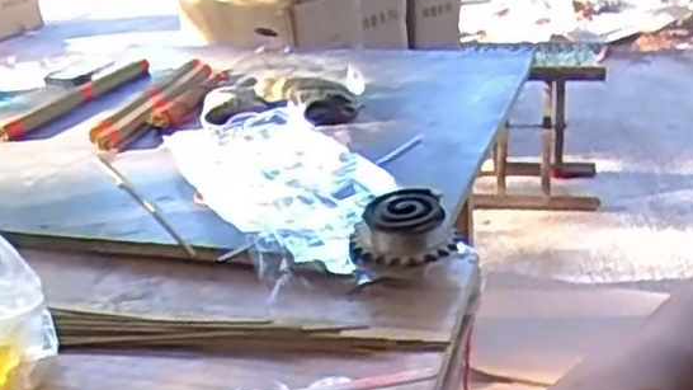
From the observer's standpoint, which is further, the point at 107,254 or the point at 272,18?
the point at 272,18

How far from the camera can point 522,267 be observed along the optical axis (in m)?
1.540

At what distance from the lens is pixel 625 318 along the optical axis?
1313 mm

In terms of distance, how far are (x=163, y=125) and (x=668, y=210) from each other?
1125mm

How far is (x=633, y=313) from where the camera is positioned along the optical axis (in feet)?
4.376

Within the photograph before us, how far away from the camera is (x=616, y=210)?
173.8 centimetres

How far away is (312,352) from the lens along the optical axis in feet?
1.956

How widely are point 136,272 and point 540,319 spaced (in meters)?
0.737

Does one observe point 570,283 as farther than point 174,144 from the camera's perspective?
Yes

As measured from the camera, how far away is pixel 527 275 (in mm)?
1503

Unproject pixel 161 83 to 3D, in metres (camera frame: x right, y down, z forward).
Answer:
(-0.256, -0.155, 1.186)

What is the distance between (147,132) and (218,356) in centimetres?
46.3

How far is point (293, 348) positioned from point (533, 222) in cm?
118.2

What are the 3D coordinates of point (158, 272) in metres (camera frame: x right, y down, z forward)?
(-0.159, 0.065, 0.721)

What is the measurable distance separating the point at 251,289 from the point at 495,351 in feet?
2.016

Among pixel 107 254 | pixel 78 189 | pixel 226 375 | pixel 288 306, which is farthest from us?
pixel 78 189

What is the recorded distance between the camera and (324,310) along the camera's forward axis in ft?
2.149

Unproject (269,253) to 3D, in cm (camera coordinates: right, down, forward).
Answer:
(-6.3, 4.8, 69.7)

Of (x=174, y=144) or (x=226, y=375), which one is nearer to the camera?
(x=226, y=375)

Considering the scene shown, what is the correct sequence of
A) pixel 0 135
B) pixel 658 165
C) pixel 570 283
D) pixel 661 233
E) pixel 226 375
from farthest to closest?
pixel 658 165
pixel 661 233
pixel 570 283
pixel 0 135
pixel 226 375

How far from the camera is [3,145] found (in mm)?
1017

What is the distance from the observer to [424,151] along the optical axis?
2.965 feet

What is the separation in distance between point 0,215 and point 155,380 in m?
0.328
